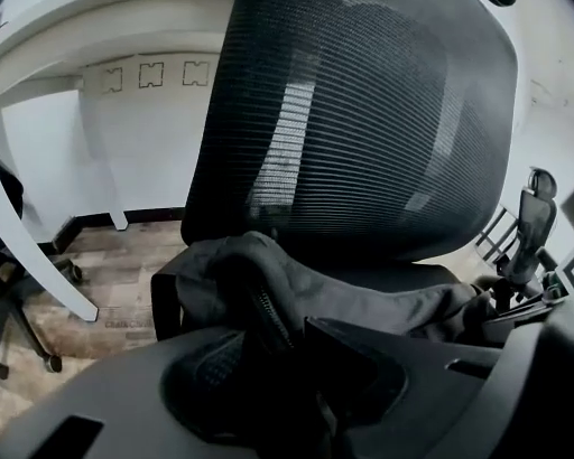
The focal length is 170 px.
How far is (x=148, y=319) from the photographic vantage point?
0.416 m

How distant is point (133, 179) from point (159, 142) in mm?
213

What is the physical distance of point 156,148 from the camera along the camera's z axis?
0.560 m

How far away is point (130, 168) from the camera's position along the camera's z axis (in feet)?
1.817

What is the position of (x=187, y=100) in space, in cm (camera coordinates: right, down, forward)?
(-37.5, -50.7, 50.4)

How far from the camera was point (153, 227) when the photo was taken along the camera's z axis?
2.322ft

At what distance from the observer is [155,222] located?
2.419 ft

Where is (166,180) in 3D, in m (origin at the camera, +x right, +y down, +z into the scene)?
(-0.548, -0.230, 0.659)

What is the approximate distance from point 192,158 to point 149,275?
0.525 metres

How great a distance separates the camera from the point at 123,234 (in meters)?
0.624

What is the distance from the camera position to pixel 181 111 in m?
0.520

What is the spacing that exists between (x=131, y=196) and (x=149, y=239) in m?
0.226

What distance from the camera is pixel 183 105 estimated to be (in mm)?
511

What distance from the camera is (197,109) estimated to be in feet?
1.774

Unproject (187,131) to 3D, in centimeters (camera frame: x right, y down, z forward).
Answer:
(-40.2, -40.9, 58.0)

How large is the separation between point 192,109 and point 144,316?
78.7 centimetres

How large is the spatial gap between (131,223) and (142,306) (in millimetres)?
497
